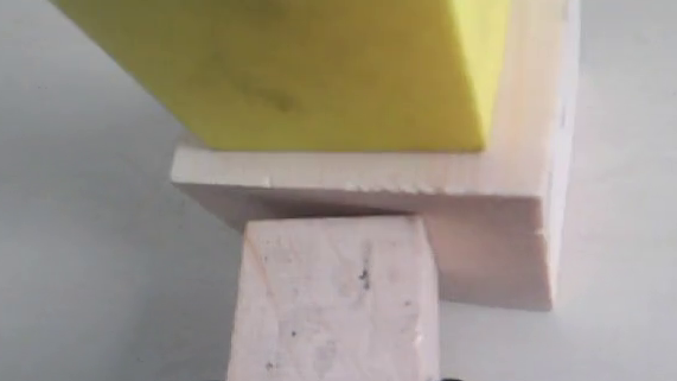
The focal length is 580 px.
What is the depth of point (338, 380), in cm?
10.8
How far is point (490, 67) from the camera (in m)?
0.098
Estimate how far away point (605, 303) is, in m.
0.163
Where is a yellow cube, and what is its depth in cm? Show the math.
Location: (257, 74)
Edge pixels: (133, 75), (498, 75)
Apparent span = 498 - 133 = 365 px
Real span ≈ 6.3 cm
Depth = focal length * real span / apparent span = 580 * 6.3 / 365 = 10.0 cm
